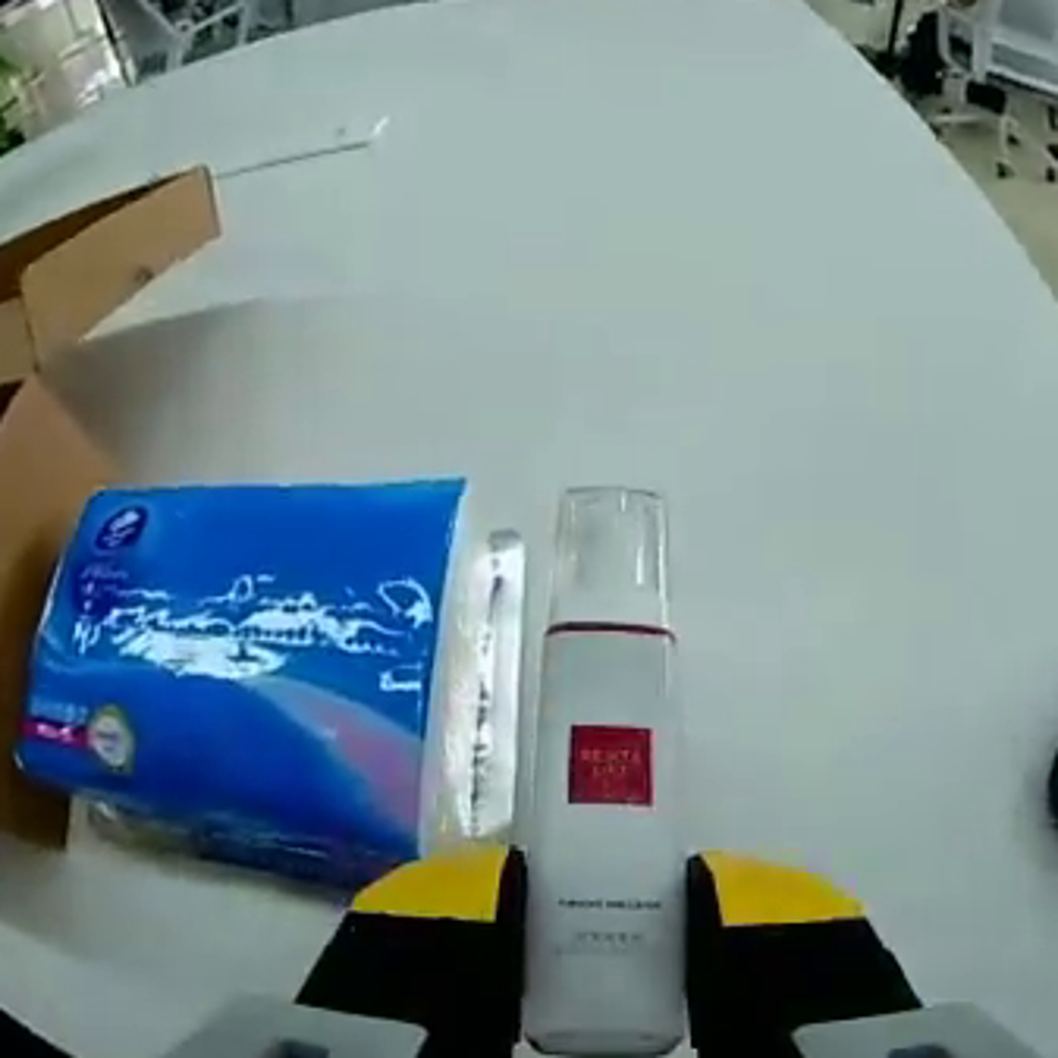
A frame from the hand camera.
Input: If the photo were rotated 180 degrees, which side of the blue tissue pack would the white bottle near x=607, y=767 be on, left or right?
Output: left
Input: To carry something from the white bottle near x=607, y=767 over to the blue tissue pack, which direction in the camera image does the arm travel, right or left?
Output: left
